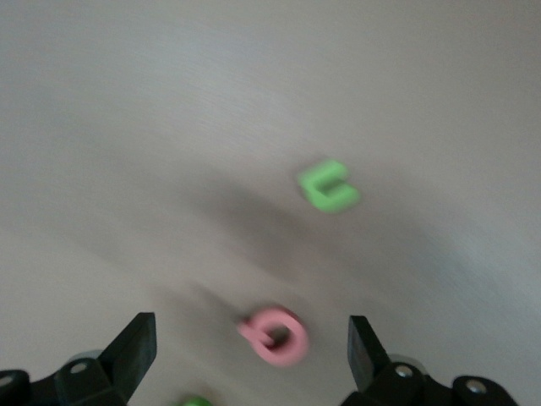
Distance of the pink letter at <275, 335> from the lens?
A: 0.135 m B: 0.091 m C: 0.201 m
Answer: C
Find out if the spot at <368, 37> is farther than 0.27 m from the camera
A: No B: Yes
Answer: A
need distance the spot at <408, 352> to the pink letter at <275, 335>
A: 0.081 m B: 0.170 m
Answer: A
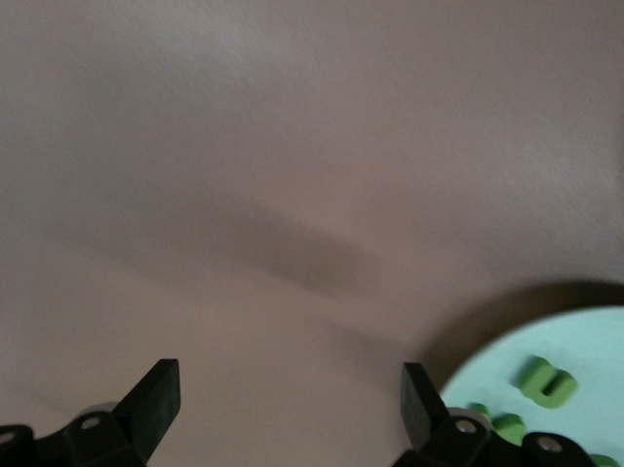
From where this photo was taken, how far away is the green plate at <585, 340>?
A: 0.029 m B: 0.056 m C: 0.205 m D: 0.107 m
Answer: C
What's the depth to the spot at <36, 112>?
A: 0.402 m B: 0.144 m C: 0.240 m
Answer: C
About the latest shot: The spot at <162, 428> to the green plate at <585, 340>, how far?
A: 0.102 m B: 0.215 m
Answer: B
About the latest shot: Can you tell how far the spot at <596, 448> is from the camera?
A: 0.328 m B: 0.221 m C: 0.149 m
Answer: B
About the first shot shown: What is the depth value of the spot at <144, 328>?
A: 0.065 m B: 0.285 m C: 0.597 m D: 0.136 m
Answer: D
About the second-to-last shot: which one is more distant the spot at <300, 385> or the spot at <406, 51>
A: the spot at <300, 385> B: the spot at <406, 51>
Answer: A
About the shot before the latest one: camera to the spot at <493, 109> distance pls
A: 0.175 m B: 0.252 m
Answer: A
